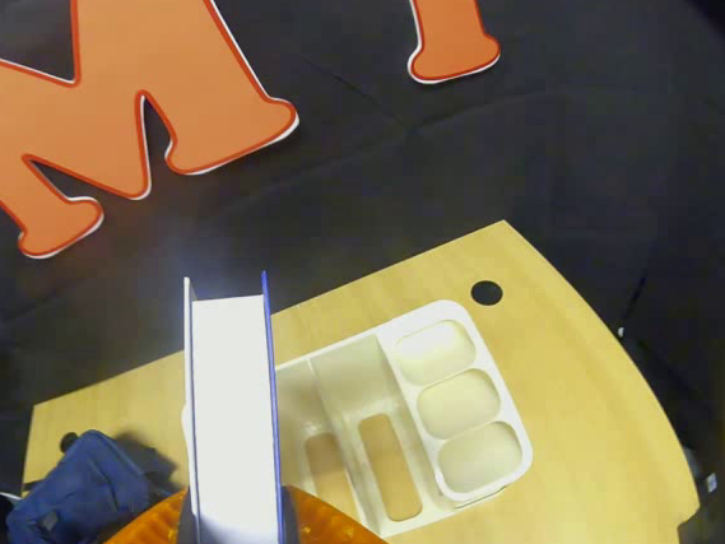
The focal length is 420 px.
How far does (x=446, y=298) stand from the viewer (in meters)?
0.694

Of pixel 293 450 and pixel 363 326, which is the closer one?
pixel 293 450

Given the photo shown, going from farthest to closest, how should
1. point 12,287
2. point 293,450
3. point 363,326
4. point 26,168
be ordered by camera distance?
point 363,326 > point 293,450 > point 12,287 > point 26,168

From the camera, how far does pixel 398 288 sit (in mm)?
724

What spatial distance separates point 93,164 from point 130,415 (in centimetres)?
54.2

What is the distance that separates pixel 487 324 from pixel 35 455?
3.100ft

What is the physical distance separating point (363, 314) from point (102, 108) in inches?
20.80

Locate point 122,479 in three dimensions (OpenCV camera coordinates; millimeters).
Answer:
(-318, 336, 431)

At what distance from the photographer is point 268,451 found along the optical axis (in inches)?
4.70

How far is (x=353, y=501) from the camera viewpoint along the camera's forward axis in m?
0.460

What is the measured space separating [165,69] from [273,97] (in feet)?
0.398

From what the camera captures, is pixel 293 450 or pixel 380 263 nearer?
pixel 293 450

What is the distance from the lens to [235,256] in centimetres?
55.0

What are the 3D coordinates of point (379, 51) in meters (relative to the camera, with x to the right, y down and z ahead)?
(0.045, -0.292, 0.424)

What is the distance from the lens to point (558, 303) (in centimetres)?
66.5

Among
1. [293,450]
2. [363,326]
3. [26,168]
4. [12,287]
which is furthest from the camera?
[363,326]

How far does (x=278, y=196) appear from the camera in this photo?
1.661 feet

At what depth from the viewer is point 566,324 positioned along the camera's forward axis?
2.087ft

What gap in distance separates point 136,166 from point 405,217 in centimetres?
40.9

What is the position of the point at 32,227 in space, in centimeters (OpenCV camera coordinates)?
(-36.5, -7.2, 35.2)

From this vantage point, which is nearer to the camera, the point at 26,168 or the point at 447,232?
the point at 26,168

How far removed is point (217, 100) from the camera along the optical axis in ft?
1.236

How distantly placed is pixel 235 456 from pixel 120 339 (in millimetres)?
562
